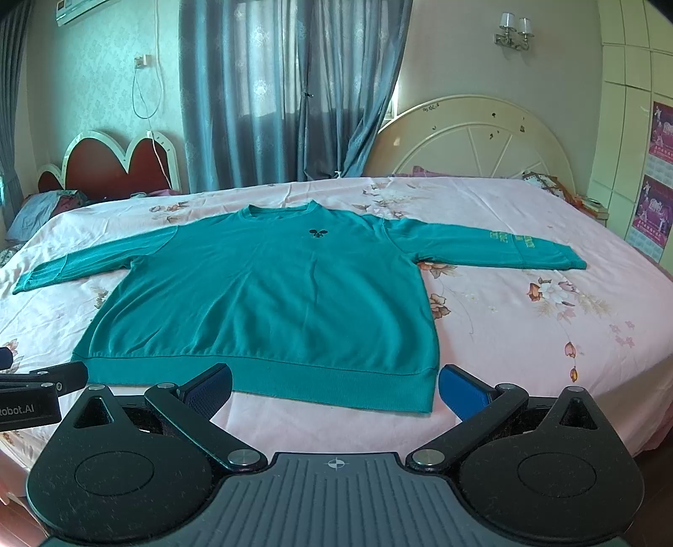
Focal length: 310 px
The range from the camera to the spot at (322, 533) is 3.9 cm.
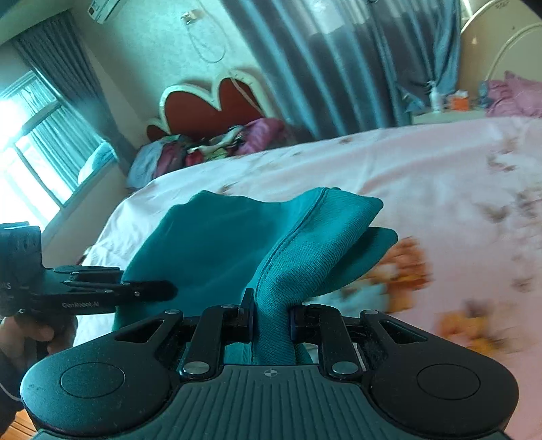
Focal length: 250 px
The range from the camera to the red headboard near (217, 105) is 168.2 cm.
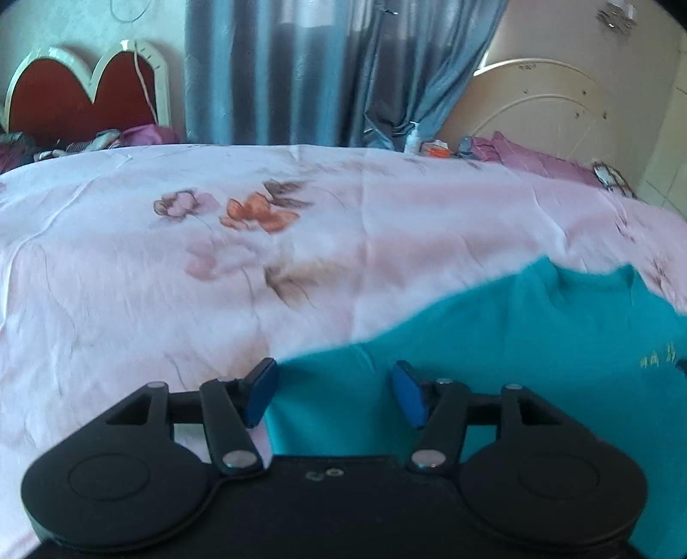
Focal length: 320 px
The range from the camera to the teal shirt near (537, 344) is 18.0 cm.
